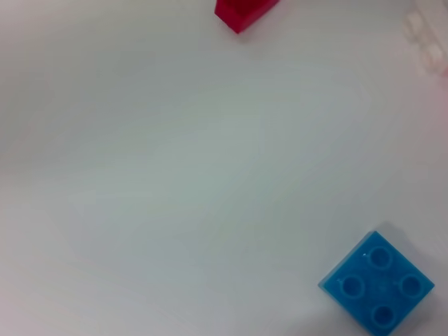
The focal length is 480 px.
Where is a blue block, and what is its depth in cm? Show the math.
Location: (376, 285)
Endpoints: (349, 314), (403, 257)
Apparent size = sqrt((403 - 349)**2 + (314 - 257)**2) = 79 px
Actual size ~ 3.1 cm
Depth = focal length * actual size / apparent size = 480 * 3.1 / 79 = 18.8 cm
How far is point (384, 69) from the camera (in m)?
0.211
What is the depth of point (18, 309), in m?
0.206
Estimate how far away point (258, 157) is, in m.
0.209
